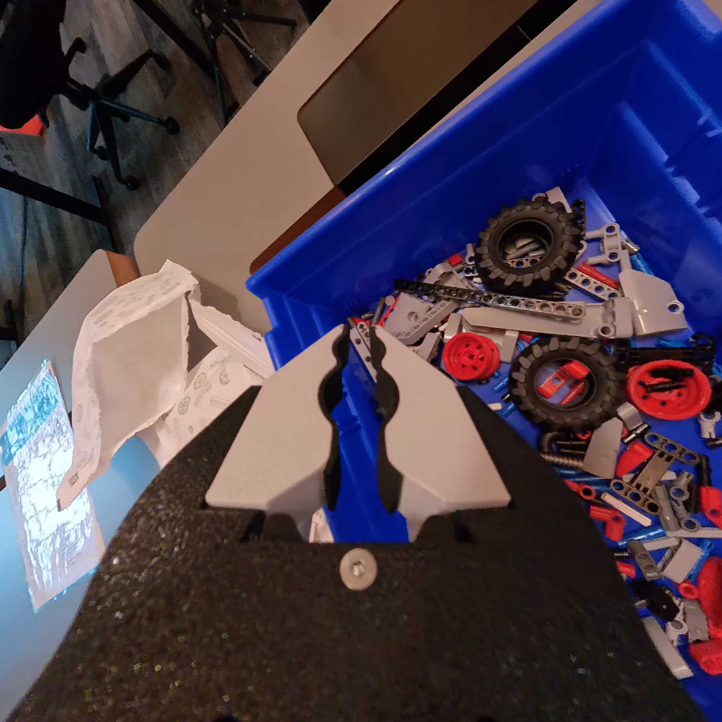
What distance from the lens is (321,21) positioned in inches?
11.21

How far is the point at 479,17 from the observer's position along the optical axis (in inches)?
8.84

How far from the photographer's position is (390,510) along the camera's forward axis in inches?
3.13

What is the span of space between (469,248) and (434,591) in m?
0.213

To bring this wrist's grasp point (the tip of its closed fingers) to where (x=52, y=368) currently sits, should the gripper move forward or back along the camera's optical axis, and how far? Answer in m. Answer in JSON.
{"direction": "forward", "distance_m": 0.276}

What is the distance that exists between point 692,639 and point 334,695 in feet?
0.768

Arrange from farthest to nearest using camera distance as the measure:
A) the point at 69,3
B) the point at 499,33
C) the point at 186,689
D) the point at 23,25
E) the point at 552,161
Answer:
the point at 69,3 > the point at 23,25 > the point at 499,33 > the point at 552,161 > the point at 186,689

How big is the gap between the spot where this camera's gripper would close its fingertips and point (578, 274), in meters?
0.141

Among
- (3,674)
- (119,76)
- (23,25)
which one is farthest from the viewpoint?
(119,76)

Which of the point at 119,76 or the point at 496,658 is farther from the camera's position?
the point at 119,76

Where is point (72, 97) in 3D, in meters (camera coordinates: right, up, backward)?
(-1.310, 1.196, -1.373)

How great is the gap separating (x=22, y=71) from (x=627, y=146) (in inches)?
80.30

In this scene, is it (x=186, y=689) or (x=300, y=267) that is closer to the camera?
(x=186, y=689)

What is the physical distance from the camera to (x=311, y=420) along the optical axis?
0.084 meters

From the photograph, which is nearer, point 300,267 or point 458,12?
point 300,267

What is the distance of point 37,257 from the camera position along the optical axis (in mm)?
2125

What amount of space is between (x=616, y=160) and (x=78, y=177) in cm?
279.3

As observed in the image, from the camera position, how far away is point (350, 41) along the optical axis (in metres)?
0.271

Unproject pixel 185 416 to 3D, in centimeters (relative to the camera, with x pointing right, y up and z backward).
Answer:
(-16.8, -5.3, -28.9)

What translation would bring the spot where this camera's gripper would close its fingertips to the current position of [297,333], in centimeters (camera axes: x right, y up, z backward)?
(-4.0, 0.2, -3.5)

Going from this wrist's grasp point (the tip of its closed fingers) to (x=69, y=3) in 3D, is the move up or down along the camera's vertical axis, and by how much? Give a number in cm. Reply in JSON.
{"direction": "up", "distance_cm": 238.6}

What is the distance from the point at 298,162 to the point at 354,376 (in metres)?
0.221

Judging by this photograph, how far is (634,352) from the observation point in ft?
0.552

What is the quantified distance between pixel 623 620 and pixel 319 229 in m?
0.166

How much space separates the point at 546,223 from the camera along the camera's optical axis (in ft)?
0.566

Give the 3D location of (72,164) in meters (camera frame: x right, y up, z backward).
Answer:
(-1.854, 1.261, -1.944)

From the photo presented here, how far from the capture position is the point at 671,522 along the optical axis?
0.530ft
